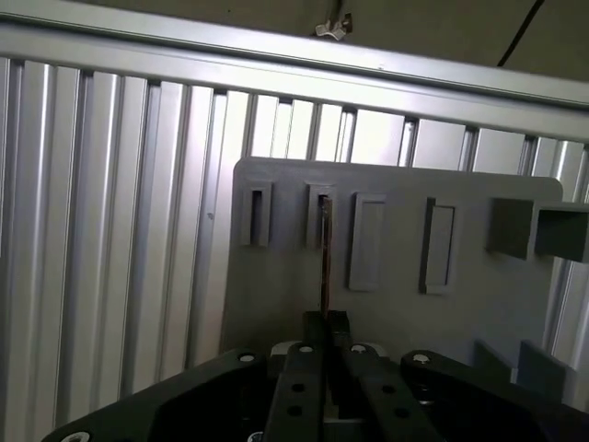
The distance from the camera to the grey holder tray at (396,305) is 22.8 cm.
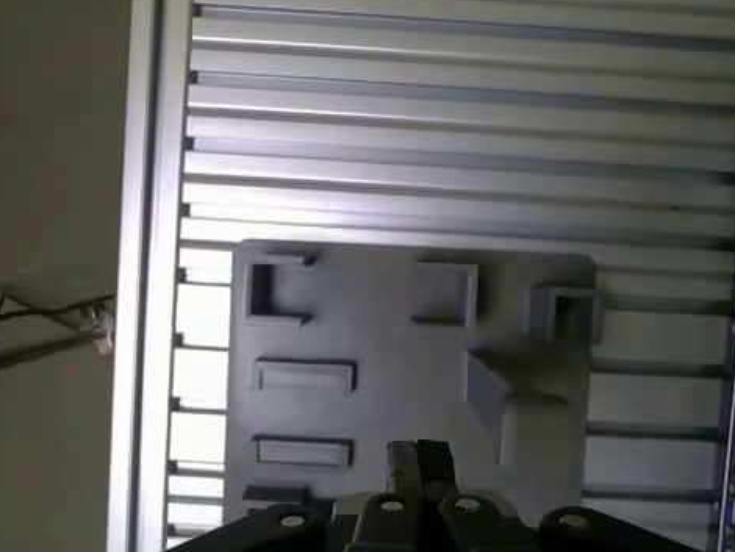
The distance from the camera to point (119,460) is 37.4 cm.
